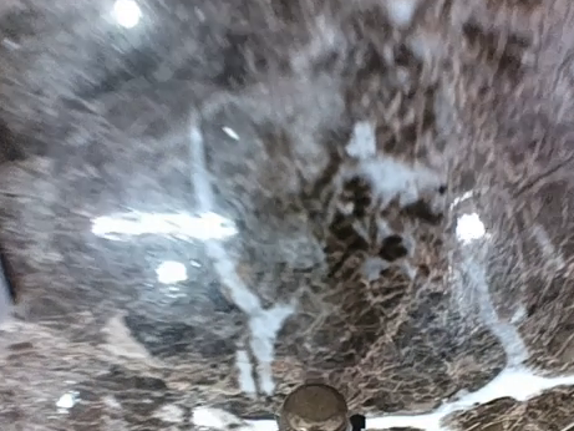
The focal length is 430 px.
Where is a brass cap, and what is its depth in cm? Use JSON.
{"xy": [314, 414], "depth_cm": 7.6}
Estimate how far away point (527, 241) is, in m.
0.081
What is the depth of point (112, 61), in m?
0.071
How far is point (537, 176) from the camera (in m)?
0.075
